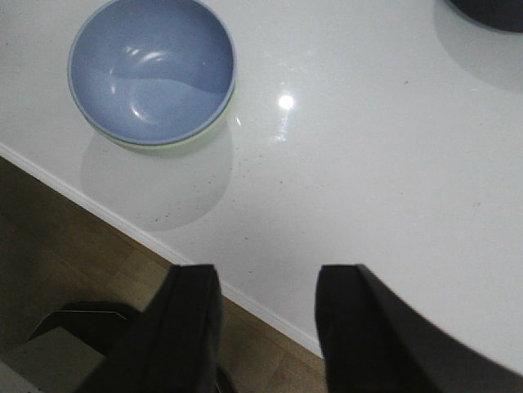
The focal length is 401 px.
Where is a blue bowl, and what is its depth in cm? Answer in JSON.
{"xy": [151, 71], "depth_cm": 38.1}
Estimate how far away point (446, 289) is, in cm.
33.7
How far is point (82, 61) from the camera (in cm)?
33.4
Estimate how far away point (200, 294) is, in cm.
9.4
